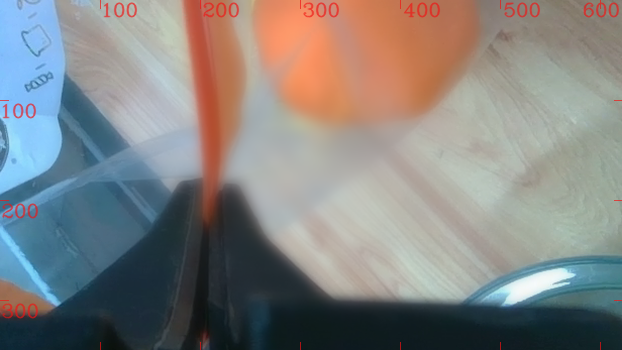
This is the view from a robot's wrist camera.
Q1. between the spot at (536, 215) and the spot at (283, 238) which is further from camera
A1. The spot at (283, 238).

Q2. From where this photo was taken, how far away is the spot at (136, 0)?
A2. 15.5 inches.

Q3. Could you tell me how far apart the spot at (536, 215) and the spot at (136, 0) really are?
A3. 10.1 inches.

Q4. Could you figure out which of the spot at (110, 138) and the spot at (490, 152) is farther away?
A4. The spot at (110, 138).

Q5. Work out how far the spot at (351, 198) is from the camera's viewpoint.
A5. 14.2 inches.

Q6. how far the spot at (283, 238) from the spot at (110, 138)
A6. 5.7 inches.

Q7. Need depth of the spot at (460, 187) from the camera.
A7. 13.1 inches.

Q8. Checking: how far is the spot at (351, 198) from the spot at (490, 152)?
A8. 3.0 inches.

